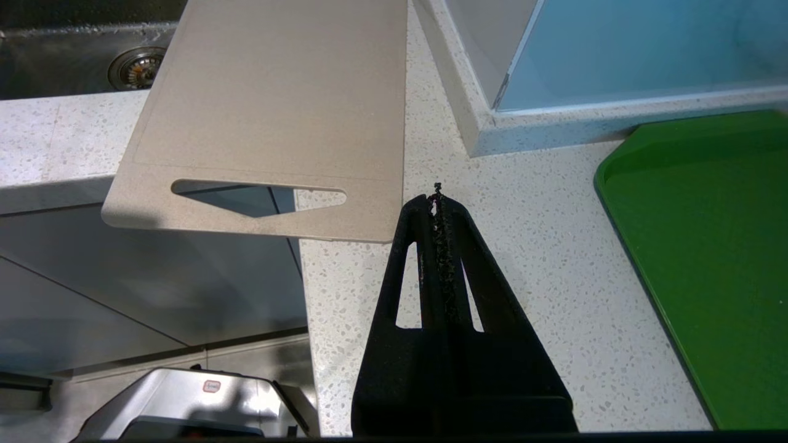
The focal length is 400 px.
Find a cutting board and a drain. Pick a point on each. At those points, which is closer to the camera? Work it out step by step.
Cutting board: pixel (274, 108), depth ≈ 40.1 cm
Drain: pixel (135, 65), depth ≈ 67.9 cm
Depths: 40.1 < 67.9
Closer to the camera: cutting board
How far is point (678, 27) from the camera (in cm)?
33.1
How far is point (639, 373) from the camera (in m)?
0.325
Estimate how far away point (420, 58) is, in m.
0.461
